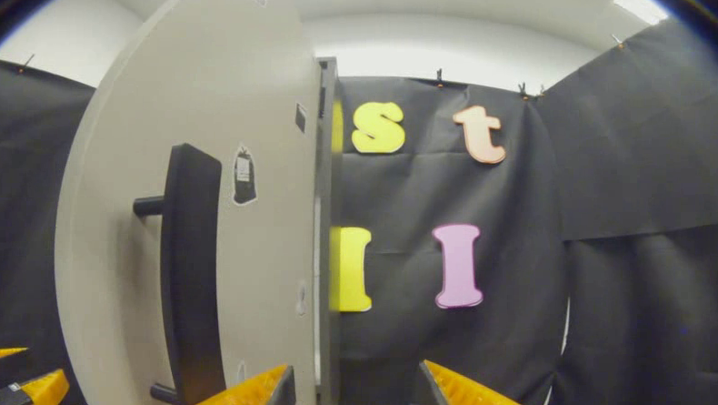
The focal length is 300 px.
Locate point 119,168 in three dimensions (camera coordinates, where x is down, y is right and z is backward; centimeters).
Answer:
(-3.0, -13.4, -12.6)

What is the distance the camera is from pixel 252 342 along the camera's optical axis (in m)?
0.230

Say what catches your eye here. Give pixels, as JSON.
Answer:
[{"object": "cabinet door", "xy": [201, 267]}]

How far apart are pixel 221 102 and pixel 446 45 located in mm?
1209

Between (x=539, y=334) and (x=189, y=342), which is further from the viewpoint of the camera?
(x=539, y=334)

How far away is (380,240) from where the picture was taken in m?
0.938

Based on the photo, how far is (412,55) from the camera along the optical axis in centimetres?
110.5

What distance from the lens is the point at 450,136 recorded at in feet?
3.251

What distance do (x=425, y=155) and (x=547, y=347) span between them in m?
0.888

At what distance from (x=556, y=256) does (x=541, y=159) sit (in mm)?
392

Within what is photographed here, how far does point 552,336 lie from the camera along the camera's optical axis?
0.760 meters

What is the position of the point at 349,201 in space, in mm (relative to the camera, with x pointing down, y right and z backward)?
(-4, -31, -977)

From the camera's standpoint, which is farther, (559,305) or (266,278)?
(559,305)

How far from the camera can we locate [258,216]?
0.904 feet

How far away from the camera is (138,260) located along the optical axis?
133 mm

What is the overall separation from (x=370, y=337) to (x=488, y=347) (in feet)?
1.332

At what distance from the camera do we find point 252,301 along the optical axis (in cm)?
24.4
